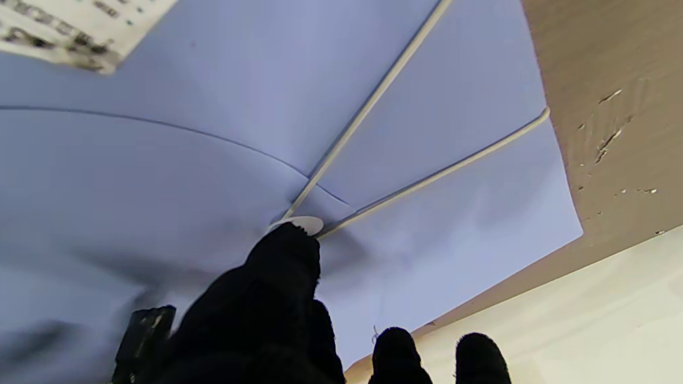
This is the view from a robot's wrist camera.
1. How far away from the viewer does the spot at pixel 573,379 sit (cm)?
36 cm, roughly.
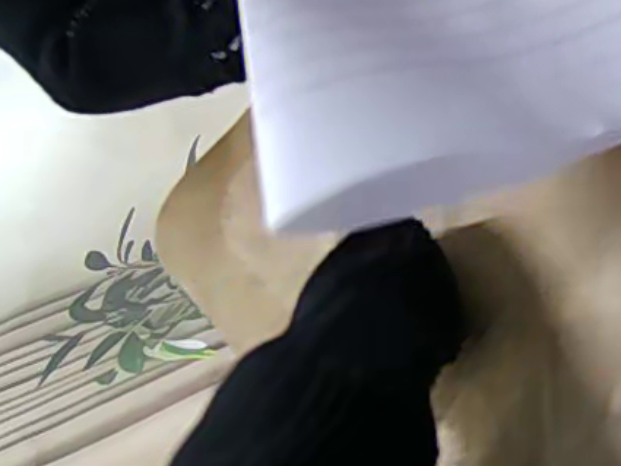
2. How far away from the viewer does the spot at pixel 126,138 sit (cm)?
98 cm, roughly.
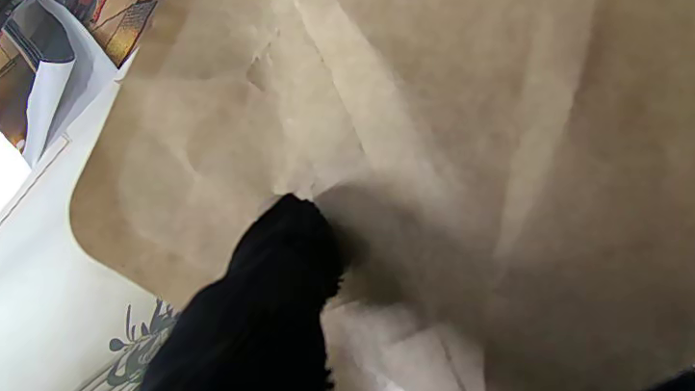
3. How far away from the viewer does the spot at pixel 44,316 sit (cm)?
97 cm, roughly.
